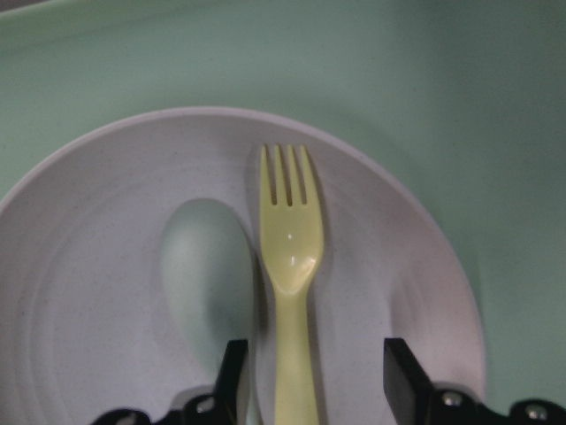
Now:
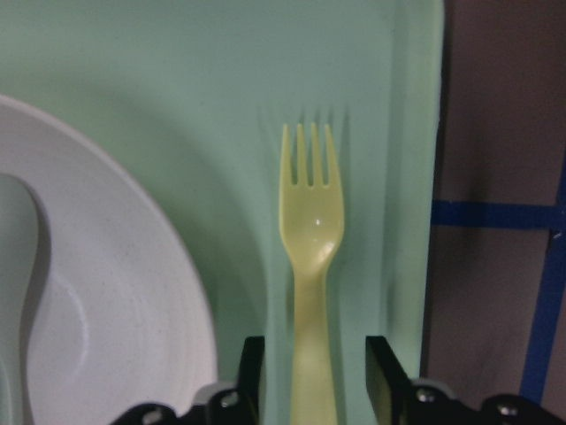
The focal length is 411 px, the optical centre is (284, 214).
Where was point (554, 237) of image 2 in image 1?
out of view
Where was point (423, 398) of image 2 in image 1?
on the gripper
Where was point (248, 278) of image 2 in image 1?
[480, 253]
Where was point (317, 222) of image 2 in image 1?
moved
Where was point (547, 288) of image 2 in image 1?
out of view
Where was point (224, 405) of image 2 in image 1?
on the gripper
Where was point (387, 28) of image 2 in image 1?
out of view
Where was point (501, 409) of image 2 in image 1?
on the gripper
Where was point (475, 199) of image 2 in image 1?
out of view
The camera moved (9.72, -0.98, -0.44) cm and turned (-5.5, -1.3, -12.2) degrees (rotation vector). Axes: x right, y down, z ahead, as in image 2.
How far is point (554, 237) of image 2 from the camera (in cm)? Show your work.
In image 1: out of view, so can't triangulate
Depth ≈ 16.2 cm
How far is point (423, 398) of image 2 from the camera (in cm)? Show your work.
In image 1: it moves with the camera, so can't triangulate
Depth ≈ 11.0 cm
